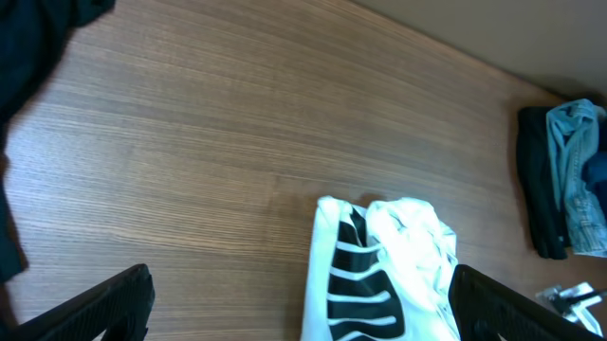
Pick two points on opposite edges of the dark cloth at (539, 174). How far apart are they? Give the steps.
Real size ≈ 27.2 cm
Edge pixels: (530, 107), (550, 258)
Apparent size = √((550 - 530)² + (258 - 107)²) = 152 px
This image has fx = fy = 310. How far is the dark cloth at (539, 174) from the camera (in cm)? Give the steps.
Distance from the camera = focal length · real size / apparent size = 310 · 27.2 / 152 = 55.5 cm
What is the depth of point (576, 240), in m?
0.525
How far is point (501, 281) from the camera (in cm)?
51.4
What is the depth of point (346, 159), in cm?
42.7
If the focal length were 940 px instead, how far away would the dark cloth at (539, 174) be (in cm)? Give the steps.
Distance from the camera = focal length · real size / apparent size = 940 · 27.2 / 152 = 168.2 cm
